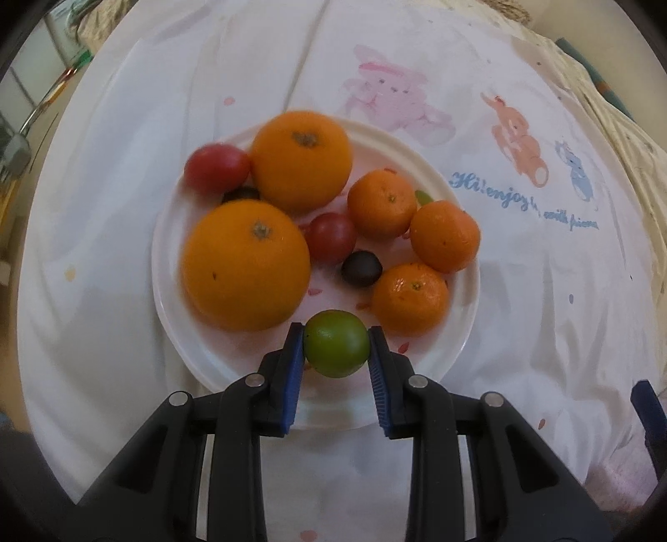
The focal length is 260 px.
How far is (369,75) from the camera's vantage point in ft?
0.678

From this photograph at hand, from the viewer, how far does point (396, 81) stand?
0.213m

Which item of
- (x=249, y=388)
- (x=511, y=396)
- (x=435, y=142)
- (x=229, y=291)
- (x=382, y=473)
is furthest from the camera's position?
(x=435, y=142)

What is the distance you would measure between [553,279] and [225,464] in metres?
0.280

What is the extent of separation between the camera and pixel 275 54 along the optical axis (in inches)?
7.32

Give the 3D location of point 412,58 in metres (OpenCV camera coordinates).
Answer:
(0.098, -0.262, 0.233)

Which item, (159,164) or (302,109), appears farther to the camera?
(302,109)

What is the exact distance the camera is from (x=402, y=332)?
0.135 metres

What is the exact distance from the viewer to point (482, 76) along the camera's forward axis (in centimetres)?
25.4

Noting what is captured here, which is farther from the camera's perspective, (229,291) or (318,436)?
(318,436)

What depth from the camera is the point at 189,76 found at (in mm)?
158

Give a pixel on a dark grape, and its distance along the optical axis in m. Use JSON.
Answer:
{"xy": [362, 269], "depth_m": 0.147}

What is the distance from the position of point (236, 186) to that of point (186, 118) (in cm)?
9.4

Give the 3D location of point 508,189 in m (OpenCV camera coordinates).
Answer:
(0.168, -0.076, 0.199)

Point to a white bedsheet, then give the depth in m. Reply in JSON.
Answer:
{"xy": [521, 334], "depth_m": 0.163}

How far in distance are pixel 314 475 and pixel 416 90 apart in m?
0.341

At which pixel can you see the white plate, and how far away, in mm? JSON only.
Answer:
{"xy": [467, 292], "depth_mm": 147}

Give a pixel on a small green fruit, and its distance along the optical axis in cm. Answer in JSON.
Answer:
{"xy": [336, 349], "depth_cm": 10.5}

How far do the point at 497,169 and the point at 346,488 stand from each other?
29.2cm

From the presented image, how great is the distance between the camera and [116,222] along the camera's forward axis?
116 millimetres

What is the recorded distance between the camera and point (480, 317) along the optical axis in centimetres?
16.0
